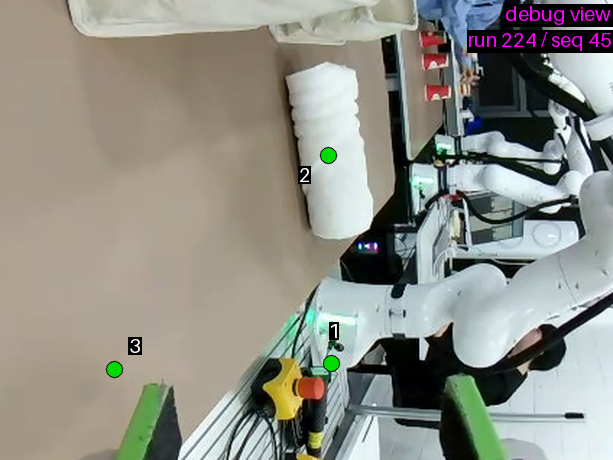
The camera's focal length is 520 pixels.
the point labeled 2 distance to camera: 601 millimetres
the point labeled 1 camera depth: 1065 millimetres
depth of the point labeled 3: 328 millimetres
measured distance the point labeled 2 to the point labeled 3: 361 millimetres
